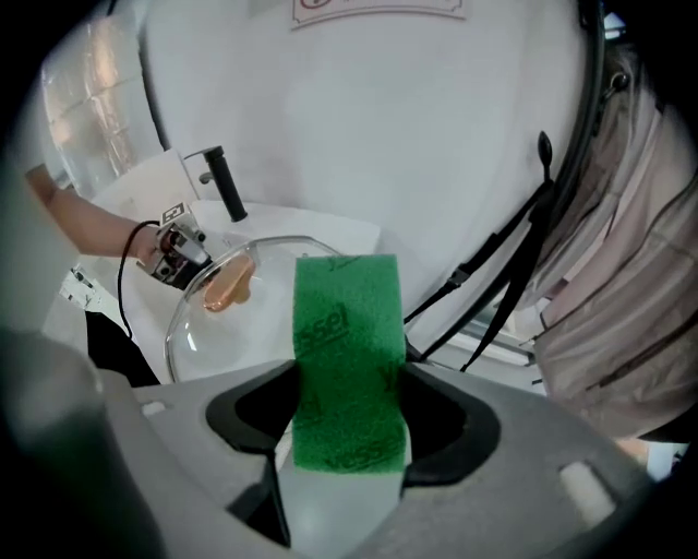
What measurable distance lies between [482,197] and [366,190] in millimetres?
191

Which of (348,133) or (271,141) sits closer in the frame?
(348,133)

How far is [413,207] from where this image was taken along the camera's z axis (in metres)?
0.262

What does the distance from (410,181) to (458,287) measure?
219mm

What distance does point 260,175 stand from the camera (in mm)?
331

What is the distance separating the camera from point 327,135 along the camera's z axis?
232 mm

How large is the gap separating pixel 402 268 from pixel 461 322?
195mm

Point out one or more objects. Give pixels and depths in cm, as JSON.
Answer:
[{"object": "green sponge", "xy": [348, 329], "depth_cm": 10.2}]

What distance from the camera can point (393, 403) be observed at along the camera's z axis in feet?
0.296

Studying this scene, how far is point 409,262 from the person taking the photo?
1.129ft

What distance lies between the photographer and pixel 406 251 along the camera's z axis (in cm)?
33.0

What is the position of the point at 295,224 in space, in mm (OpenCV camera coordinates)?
(-116, -107, 328)

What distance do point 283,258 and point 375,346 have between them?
9.93 inches

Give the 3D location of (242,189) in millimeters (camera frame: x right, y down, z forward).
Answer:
(-296, -236, 374)

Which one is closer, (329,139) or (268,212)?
(329,139)

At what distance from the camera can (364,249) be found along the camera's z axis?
11.17 inches

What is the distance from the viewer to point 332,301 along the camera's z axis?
0.347 ft

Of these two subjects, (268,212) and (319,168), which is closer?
(319,168)
